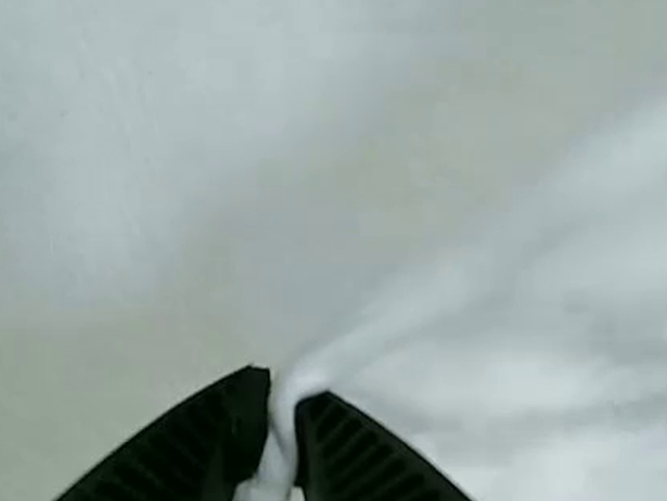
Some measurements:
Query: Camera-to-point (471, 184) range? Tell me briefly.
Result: The camera is separated from point (471, 184) by 18.8 cm.
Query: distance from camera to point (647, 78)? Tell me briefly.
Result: Along the camera's viewing axis, point (647, 78) is 18.5 cm out.
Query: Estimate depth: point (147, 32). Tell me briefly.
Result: The distance between the lens and point (147, 32) is 20.7 cm.
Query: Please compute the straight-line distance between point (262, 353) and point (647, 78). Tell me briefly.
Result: Point (262, 353) and point (647, 78) are 11.9 cm apart.
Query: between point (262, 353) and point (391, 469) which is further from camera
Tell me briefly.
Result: In this photo, of point (262, 353) and point (391, 469), the more distant one is point (262, 353).
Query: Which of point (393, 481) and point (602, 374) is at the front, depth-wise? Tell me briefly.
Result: In the depth comparison of point (393, 481) and point (602, 374), the closer one is point (393, 481).
